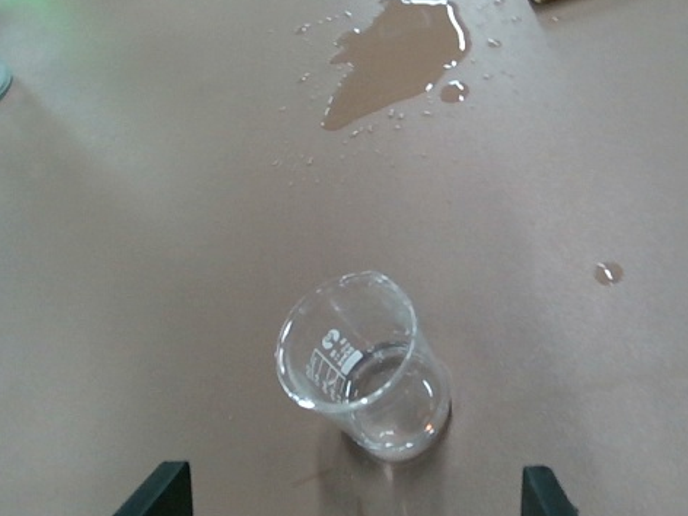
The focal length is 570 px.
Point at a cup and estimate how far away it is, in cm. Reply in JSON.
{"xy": [357, 363], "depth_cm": 23.6}
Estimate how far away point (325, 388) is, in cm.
21.5
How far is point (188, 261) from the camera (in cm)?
31.2
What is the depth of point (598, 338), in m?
0.220
